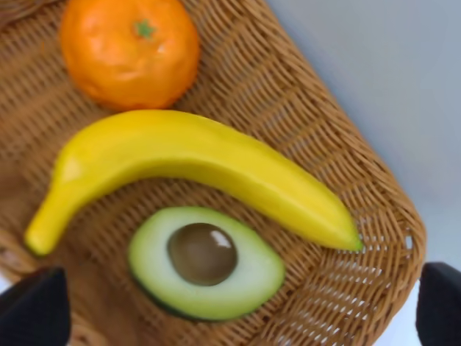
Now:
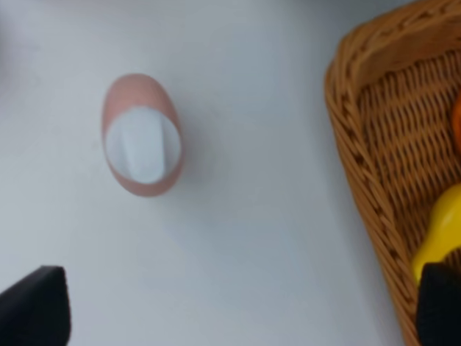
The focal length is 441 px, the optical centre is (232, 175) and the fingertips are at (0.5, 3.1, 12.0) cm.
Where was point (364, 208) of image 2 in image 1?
out of view
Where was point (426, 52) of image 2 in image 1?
[22, 9]
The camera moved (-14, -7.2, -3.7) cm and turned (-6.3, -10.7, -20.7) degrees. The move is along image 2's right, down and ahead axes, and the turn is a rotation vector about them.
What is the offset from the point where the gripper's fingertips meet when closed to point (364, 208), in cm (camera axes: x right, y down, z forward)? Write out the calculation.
Same point in image 1: out of view, so can't triangulate
Depth by eye ≈ 23.8 cm
Right of the camera = (x - centre x) · depth / focal length = (364 - 232) · 23.8 / 441 = 7.1 cm
Down from the camera = (y - centre y) · depth / focal length = (208 - 175) · 23.8 / 441 = 1.8 cm
Offset = (right, down, depth) - fingertips = (7.1, 1.8, 23.8) - (0.5, 3.1, 12.0) = (6.6, -1.3, 11.8) cm
Between the fingers? no
